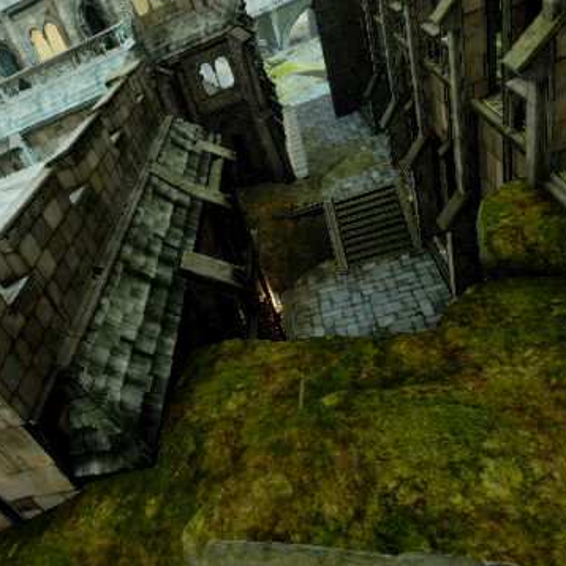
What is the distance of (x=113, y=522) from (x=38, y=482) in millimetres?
1590

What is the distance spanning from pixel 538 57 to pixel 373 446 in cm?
996

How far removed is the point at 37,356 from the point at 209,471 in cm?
318

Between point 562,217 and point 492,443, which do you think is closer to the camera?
point 492,443

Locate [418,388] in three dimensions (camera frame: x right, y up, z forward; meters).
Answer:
(1.34, -1.12, 5.41)

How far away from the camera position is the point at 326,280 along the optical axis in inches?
1111

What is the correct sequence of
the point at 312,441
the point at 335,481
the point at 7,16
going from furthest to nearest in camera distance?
the point at 7,16 > the point at 312,441 > the point at 335,481

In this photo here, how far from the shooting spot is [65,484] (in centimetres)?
721

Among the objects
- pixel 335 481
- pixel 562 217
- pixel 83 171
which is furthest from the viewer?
pixel 562 217

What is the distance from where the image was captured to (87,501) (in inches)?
277

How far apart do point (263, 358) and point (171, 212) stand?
6529mm

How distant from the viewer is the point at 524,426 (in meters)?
4.81

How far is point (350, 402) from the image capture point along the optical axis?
5.37 metres

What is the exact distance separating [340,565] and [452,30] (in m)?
16.6

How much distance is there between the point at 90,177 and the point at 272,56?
204ft

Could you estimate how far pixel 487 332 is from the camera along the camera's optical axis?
6123 mm

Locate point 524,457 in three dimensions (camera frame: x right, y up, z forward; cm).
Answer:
(199, -151, 451)

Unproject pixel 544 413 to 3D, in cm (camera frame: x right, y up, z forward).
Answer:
(230, -122, 491)

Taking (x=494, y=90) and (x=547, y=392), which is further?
(x=494, y=90)

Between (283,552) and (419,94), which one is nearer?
(283,552)

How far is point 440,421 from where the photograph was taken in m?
4.96

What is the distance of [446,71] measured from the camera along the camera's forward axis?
20548 millimetres

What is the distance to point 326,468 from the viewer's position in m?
4.77
